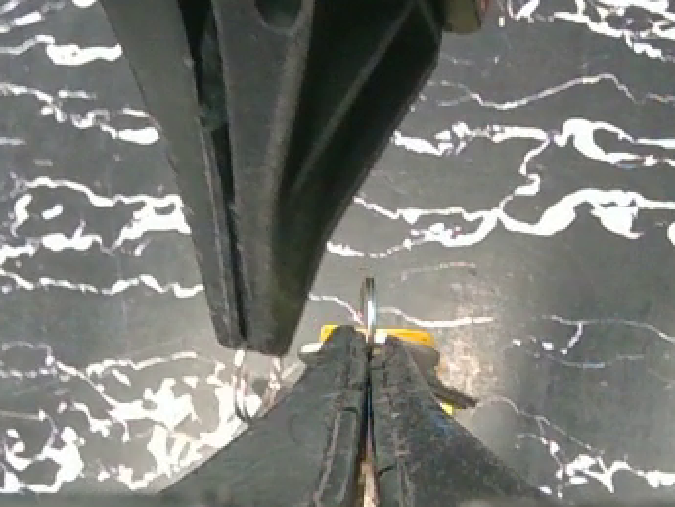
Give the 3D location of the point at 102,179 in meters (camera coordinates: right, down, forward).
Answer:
(-0.129, -0.041, 0.474)

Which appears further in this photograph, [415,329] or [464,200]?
[464,200]

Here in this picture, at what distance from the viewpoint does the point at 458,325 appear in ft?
1.252

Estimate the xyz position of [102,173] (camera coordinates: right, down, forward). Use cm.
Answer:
(-12.9, -4.5, 47.6)

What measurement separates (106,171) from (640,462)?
31.4 cm

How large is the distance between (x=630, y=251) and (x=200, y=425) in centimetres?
21.1

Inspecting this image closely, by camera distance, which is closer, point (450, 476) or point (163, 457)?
point (450, 476)

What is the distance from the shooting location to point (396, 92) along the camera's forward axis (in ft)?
0.607

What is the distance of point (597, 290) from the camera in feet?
1.219

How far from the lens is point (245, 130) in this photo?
150 mm

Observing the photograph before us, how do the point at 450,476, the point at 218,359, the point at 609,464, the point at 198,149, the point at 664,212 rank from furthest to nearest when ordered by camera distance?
the point at 218,359 → the point at 664,212 → the point at 609,464 → the point at 198,149 → the point at 450,476

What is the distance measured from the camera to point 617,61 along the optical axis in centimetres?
42.2

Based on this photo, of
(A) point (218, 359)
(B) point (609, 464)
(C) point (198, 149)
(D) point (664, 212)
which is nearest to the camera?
(C) point (198, 149)

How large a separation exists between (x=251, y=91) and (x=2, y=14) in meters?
0.479

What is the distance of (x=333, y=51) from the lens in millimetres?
165

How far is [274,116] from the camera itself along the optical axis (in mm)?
146

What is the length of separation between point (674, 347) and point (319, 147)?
244 mm

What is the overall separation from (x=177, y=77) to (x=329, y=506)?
0.093 meters

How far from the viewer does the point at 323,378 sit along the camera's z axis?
0.116 meters

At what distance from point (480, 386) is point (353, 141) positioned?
0.683ft

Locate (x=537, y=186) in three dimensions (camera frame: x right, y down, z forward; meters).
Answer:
(0.096, -0.032, 0.402)

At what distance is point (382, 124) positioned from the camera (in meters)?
0.185

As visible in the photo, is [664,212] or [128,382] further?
[128,382]
